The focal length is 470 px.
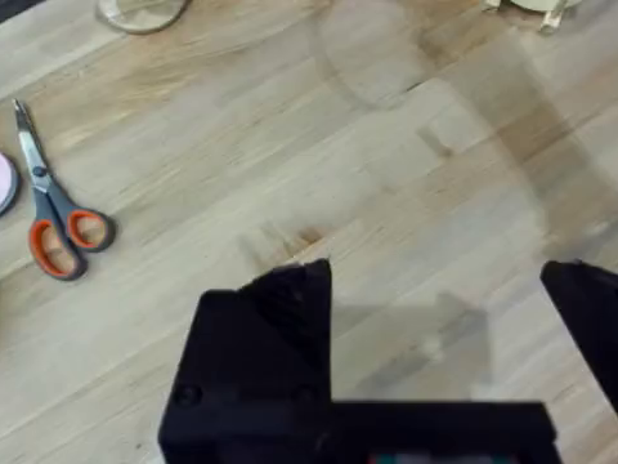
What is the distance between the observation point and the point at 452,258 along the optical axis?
468 mm

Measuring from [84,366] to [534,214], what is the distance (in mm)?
473

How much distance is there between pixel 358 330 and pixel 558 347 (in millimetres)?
194

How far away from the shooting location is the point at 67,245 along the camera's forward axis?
1.565 feet

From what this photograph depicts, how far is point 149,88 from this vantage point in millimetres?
526

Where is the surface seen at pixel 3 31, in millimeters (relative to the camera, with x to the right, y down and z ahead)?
(-346, -227, 550)

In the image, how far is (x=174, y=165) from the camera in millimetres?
504

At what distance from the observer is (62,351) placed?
1.527ft

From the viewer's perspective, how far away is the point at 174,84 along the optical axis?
1.725 feet

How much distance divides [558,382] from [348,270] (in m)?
0.227

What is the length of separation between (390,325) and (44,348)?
33.8 centimetres

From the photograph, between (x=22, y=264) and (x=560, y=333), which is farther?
(x=22, y=264)

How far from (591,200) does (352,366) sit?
30.1 cm

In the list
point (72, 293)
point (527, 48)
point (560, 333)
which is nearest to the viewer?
point (560, 333)

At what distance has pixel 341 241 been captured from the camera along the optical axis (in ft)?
1.564

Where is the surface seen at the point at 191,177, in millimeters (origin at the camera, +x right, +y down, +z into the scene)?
(-123, -57, 500)

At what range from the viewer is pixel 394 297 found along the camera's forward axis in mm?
462

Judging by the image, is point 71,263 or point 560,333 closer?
point 560,333

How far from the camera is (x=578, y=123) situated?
49.4cm

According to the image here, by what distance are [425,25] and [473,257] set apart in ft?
0.883

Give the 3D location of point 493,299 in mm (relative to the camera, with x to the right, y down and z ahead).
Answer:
(184, 67, 457)

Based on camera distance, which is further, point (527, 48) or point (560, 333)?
point (527, 48)

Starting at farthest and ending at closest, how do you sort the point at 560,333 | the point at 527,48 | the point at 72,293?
the point at 527,48, the point at 72,293, the point at 560,333
